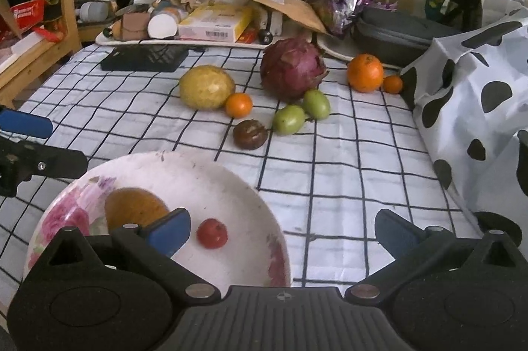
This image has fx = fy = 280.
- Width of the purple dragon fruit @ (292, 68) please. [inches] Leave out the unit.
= 3.0
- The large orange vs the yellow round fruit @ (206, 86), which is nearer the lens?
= yellow round fruit
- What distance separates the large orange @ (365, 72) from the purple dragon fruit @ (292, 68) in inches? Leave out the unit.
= 4.2
